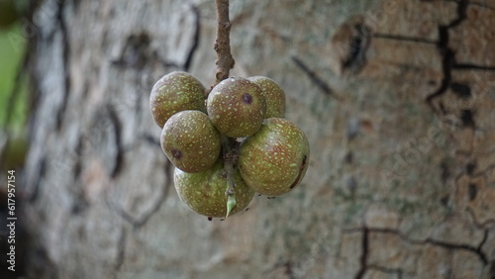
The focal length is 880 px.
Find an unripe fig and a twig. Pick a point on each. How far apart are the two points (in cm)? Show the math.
Unripe fig: pixel (211, 191), depth ≈ 34.4 cm
Twig: pixel (229, 173), depth ≈ 33.5 cm
Difference across the image ≈ 1.0 cm
Depth difference = 34.4 - 33.5 = 0.9 cm
Total distance = sqrt(difference across the image^2 + depth difference^2) = sqrt(1.0^2 + 0.9^2) = 1.3 cm
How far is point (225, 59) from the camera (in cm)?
34.1
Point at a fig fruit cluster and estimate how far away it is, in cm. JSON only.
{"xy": [217, 127], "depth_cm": 34.4}
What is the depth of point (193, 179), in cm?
35.0
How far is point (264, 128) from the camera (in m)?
0.348
